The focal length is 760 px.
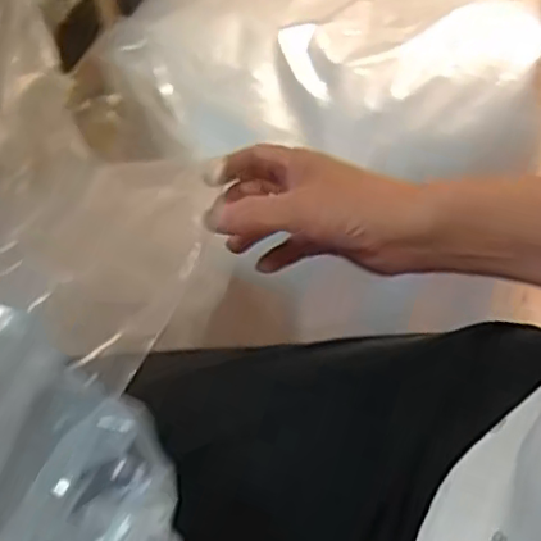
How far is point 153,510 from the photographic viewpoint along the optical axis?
31.0 cm

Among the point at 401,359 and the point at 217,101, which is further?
the point at 217,101

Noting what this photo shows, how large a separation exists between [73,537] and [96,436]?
39mm

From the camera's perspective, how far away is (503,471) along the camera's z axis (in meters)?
0.33

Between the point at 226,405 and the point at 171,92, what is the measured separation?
535mm

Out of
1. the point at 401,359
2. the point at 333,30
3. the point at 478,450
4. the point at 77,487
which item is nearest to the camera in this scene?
the point at 77,487

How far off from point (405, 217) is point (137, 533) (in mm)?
222

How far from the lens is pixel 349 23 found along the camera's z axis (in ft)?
3.41

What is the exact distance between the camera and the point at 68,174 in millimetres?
646

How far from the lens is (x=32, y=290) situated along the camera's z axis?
22.78 inches

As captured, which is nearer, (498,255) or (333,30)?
(498,255)

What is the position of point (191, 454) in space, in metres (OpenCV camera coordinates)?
(-0.045, 0.105, 0.440)

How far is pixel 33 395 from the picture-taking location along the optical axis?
1.021ft

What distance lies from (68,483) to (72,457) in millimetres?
10

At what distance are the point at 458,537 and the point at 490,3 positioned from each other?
2.682 ft

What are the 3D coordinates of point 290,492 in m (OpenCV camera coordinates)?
(0.011, 0.127, 0.442)

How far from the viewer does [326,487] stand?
1.459 ft

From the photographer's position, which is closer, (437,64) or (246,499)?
(246,499)

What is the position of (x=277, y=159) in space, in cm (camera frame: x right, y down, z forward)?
(0.5, -7.2, 48.9)

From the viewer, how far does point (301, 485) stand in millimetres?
444

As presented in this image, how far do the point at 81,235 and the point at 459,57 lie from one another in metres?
0.54

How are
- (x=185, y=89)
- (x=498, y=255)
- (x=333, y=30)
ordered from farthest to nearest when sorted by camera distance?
(x=333, y=30)
(x=185, y=89)
(x=498, y=255)

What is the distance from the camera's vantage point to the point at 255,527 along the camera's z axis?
43.2 cm
